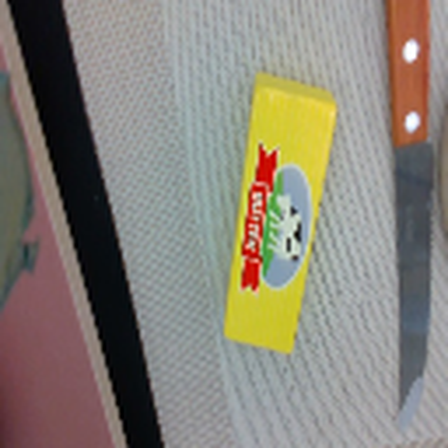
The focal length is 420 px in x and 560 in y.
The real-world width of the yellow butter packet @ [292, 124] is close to 1.5 inches.
